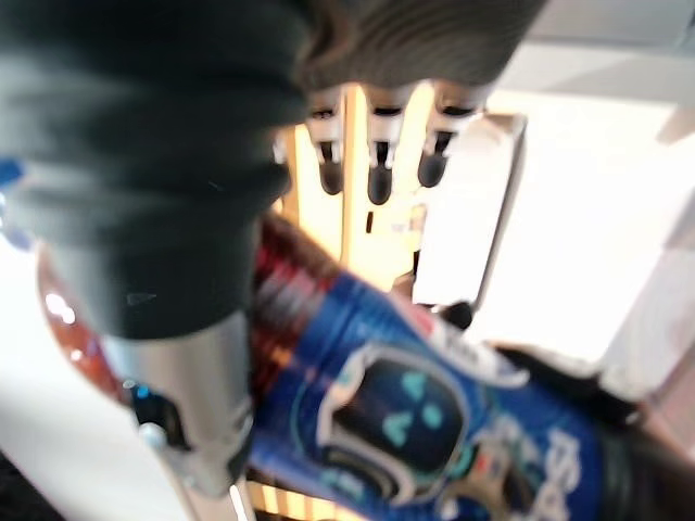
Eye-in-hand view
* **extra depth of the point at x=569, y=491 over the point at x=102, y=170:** 4.3 cm
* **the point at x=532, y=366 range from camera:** 11.1 cm
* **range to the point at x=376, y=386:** 9.3 cm
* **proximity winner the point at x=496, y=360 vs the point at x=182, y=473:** The point at x=182, y=473
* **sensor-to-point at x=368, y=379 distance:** 9.4 cm
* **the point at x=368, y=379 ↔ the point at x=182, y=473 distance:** 5.0 cm
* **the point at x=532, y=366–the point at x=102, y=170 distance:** 12.4 cm
